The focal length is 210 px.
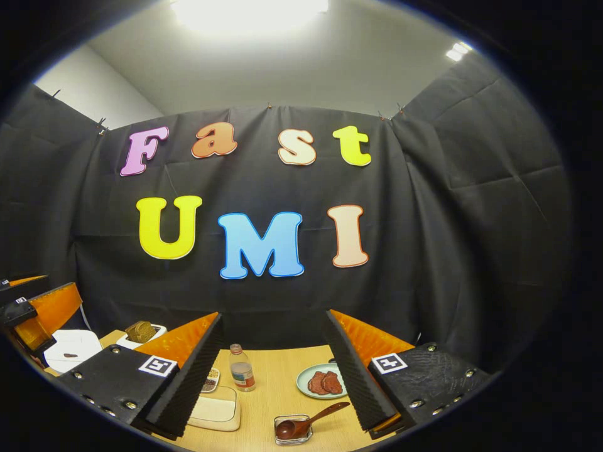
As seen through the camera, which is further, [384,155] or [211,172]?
[384,155]

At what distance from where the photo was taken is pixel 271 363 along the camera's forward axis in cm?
57.5

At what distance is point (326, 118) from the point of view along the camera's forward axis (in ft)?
3.490

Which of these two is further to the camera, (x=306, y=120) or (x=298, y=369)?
(x=306, y=120)

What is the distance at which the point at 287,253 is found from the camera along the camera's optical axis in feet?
2.763

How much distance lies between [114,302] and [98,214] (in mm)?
498

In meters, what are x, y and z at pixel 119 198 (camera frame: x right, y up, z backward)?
(-0.846, 0.160, -0.658)

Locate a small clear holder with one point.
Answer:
(294, 441)

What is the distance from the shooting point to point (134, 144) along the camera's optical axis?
2.274 ft

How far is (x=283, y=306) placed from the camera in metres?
0.801

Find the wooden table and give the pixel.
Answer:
(271, 392)

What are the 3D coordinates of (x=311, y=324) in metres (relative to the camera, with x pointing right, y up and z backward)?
(0.061, -0.493, -0.805)

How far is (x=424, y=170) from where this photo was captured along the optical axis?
0.880 m

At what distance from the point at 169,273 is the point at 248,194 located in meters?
0.540

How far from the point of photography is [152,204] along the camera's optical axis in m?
0.739

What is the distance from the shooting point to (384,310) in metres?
0.830

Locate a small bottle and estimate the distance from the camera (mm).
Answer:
(242,368), 396 mm

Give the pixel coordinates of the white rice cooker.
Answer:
(71, 347)

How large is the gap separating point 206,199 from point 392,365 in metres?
0.904

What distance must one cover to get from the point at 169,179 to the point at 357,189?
912 mm

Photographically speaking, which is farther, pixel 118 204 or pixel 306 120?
pixel 306 120
